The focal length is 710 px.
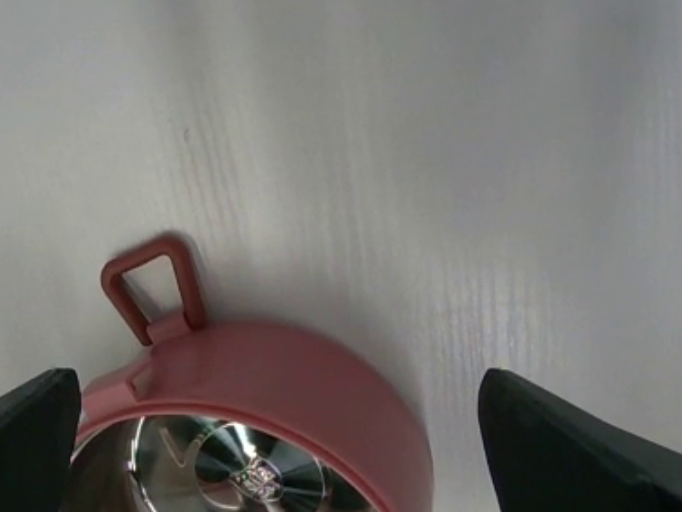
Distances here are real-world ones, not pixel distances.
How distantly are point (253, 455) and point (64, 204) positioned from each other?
4.97 inches

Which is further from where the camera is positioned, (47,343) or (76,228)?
(47,343)

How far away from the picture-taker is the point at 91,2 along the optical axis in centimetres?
24.2

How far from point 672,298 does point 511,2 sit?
0.111 meters

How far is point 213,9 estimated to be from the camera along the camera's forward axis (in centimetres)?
23.7

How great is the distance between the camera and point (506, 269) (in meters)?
0.251

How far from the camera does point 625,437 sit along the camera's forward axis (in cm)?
10.6

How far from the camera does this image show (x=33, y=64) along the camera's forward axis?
0.830 feet

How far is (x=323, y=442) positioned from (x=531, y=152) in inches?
4.52

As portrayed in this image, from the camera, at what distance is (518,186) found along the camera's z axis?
0.241 m

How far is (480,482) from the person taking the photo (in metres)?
0.281

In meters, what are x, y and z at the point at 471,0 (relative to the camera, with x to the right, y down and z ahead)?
(0.040, -0.078, 0.224)

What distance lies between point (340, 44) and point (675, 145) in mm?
110

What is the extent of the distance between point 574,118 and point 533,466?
0.142m

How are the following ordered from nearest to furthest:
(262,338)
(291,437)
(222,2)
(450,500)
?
(291,437)
(222,2)
(262,338)
(450,500)

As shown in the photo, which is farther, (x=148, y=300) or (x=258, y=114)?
(x=148, y=300)

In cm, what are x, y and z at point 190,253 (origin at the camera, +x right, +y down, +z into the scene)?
(-5.8, -0.1, 26.8)

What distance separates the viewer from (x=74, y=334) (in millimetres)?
289

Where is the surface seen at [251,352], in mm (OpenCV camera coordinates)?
(-32, 34, 246)

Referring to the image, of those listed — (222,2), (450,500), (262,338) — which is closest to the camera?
(222,2)

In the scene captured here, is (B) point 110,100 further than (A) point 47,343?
No

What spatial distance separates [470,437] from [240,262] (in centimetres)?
11.1

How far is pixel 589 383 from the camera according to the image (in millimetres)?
260
